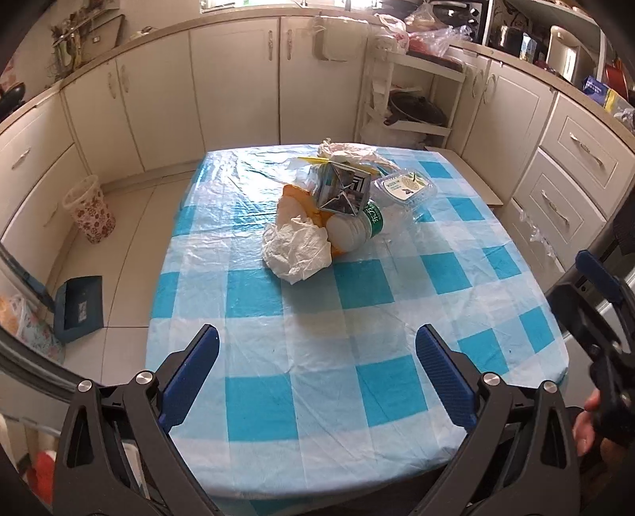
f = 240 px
camera to the torn drink carton near (342, 187) distance pls
(Unit: inches) Answer in JSON.
Answer:
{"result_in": 8.4}
The green label near (374, 220) is how far from the camera in inches? Answer in JSON.
Answer:
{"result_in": 9.5}
closest to cam between the orange peel near (293, 193) and pixel (213, 118)? Answer in JSON.
Answer:
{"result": "orange peel near (293, 193)"}
Depth ordering question: the blue-checked table near (349, 381) in front of the crumpled white paper towel near (297, 249) relative to the camera? Answer in JSON.
Answer:
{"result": true}
How much distance separates the camera from pixel (168, 137) in inches? Answer in JSON.
Answer:
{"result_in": 35.6}
Please report the distance between the lens and pixel (456, 96). (Unit: inches) Answer in JSON.
Answer:
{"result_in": 29.7}
